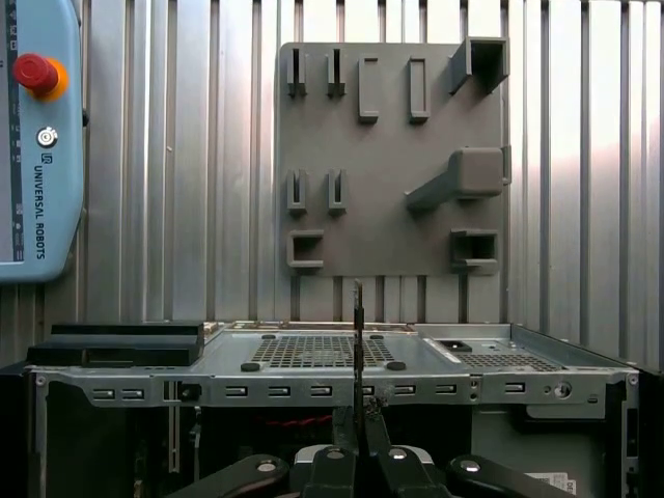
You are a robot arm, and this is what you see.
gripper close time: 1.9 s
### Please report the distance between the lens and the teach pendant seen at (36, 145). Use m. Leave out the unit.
0.343

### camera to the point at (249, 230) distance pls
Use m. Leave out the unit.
0.381

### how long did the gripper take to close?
The gripper took 1.9 s to close.

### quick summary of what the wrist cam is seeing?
A gripper in front of an open metal computer-style chassis, with a grey holder plate on a corrugated metal wall behind it and part of a Universal Robots pendant at the left.

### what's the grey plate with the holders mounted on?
the corrugated metal wall

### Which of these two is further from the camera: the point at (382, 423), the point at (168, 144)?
point at (168, 144)

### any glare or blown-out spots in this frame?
Yes, the shiny metal wall has bright washed-out patches, mainly toward the upper right.

